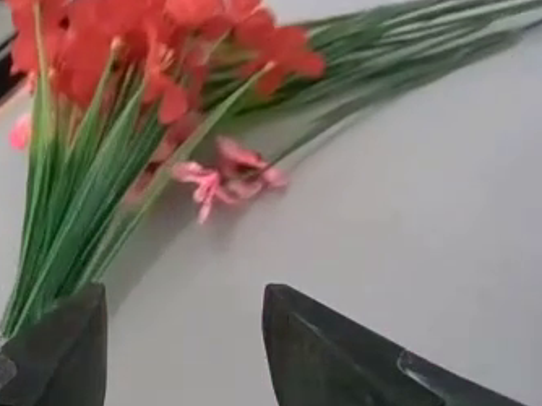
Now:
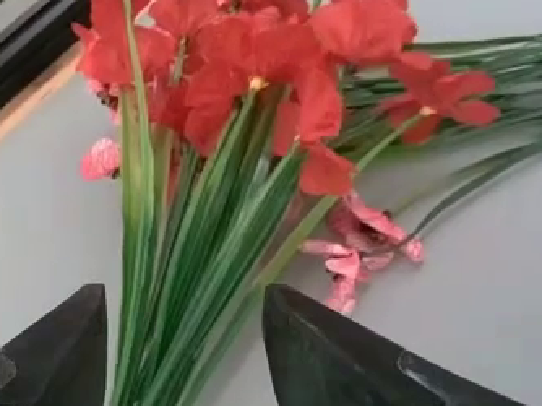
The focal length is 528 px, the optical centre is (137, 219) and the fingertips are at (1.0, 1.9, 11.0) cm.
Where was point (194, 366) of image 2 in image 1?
[89, 260]
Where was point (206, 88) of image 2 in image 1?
[84, 55]
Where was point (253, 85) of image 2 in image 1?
[114, 45]
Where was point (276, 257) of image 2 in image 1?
[152, 184]
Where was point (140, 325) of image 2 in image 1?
[35, 230]
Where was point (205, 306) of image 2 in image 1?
[89, 213]
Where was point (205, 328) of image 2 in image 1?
[94, 233]
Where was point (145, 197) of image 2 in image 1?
[39, 144]
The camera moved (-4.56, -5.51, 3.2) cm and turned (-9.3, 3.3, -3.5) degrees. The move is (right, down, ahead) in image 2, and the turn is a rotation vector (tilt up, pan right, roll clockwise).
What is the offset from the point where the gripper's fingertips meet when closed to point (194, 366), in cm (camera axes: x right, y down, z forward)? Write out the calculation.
In image 1: (89, 260)
Lens distortion: small
Corrected for the turn = (89, 260) rotated by (9.3, -3.3, 3.5) degrees = (58, 170)
Disparity in y = 170 - 366 = -196 px
Pixels from centre = 170 - 219 = -49 px
Depth = (focal length * move down - pixels from centre * move ahead) / disparity = (528 * (-5.51) - (-49) * 3.2) / (-196) = (-2909.28 - (-156.8)) / (-196) = -2752.48 / (-196) = 14.0 cm
Right of the camera = (x - centre x) * depth / focal length = (194 - 137) * 14.0 / 528 = 1.5 cm
Down from the camera = (y - centre y) * depth / focal length = (366 - 219) * 14.0 / 528 = 3.9 cm
Offset = (right, down, depth) - fingertips = (1.5, 3.9, 14.0) - (1.0, 1.9, 11.0) = (0.5, 2.0, 3.0) cm
Between the fingers? no
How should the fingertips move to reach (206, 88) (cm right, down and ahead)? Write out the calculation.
In image 1: (84, 55)
Lens distortion: small
Corrected for the turn = (84, 55) rotated by (9.3, -3.3, 3.5) degrees = (62, -51)
Disparity in x = 62 - 206 = -144 px
Pixels from centre = 62 - 137 = -75 px
Depth = (focal length * move right - pixels from centre * move ahead) / disparity = (528 * (-4.56) - (-75) * 3.2) / (-144) = (-2407.68 - (-240)) / (-144) = -2167.68 / (-144) = 15.1 cm
Right of the camera = (x - centre x) * depth / focal length = (206 - 137) * 15.1 / 528 = 2.0 cm
Down from the camera = (y - centre y) * depth / focal length = (88 - 219) * 15.1 / 528 = -3.7 cm
Offset = (right, down, depth) - fingertips = (2.0, -3.7, 15.1) - (1.0, 1.9, 11.0) = (1.0, -5.6, 4.1) cm
Between the fingers? no
